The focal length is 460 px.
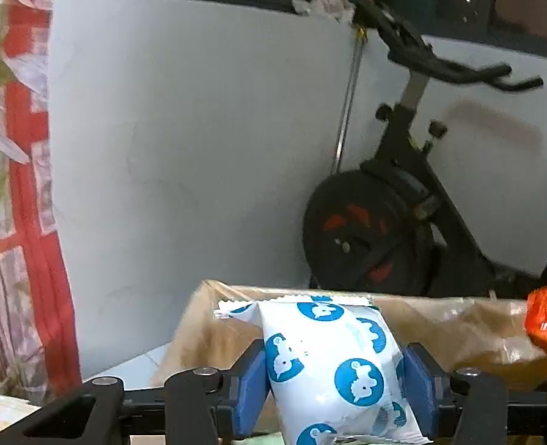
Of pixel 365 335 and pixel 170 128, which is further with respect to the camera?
pixel 170 128

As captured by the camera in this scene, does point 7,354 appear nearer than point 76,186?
Yes

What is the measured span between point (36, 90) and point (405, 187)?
0.946 m

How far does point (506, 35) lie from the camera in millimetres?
1258

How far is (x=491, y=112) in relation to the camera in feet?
4.128

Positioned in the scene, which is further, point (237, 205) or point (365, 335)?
point (237, 205)

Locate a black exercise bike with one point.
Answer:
(437,208)

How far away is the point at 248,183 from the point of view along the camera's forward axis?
137.5 centimetres

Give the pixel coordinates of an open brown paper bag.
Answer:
(217, 330)

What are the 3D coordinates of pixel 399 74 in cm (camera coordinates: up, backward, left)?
(51.7, -149.5, -42.6)

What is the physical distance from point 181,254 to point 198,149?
294 millimetres

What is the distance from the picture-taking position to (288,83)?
1.371m

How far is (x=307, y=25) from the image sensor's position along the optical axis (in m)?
1.358

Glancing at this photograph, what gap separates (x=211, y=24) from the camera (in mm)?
1118

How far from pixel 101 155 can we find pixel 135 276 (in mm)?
345

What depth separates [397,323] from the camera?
294 millimetres

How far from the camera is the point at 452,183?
1409mm

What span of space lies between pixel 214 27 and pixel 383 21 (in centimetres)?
44.2

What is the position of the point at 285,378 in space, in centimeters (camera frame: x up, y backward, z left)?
(-4.5, -12.7, -0.3)
